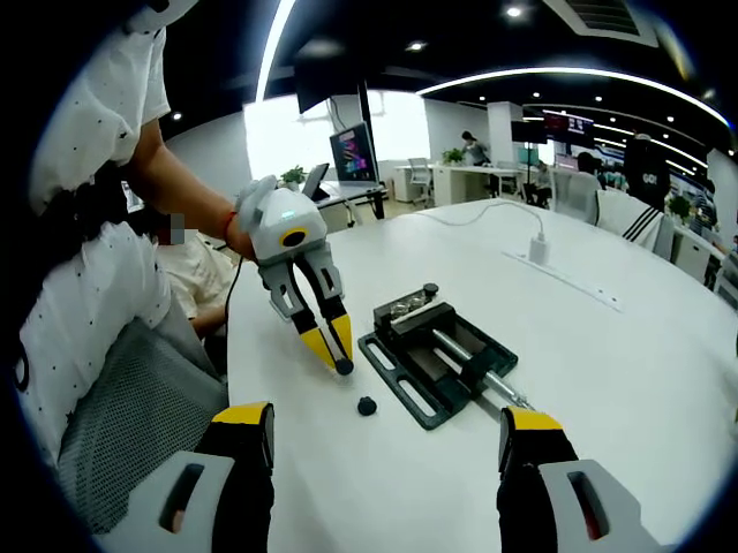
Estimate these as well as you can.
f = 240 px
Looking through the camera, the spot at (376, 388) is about 0.25 metres away.
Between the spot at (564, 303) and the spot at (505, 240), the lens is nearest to the spot at (564, 303).
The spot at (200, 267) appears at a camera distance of 0.75 metres.
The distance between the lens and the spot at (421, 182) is 3.80 metres.
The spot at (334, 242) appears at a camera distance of 0.67 metres.
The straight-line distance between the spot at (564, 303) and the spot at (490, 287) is 0.14 metres.
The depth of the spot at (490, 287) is 0.39 metres.
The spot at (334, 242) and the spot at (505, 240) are 0.46 metres apart.
